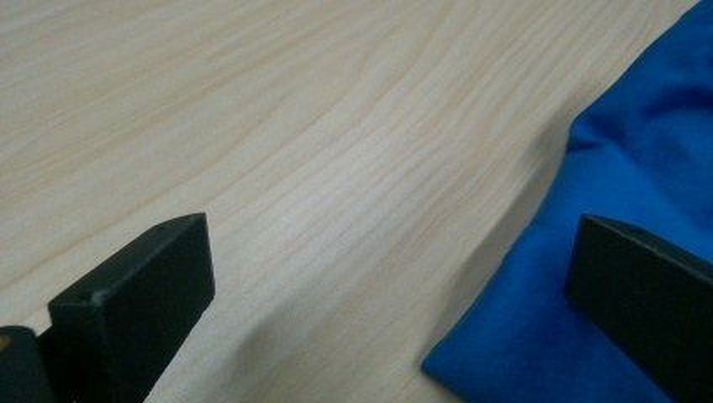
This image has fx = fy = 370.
Determine the distance from point [226, 323] to point [298, 370]. Use inches. -> 1.0 in.
I need the actual distance from point [120, 157] to point [78, 22], not the on-screen one. Use inches. -> 4.3 in.
Pick the nearer of point [120, 157] and point [46, 245]. -> Point [46, 245].
How far back from the lens is point [226, 323]? Use inches. -> 4.4 in.
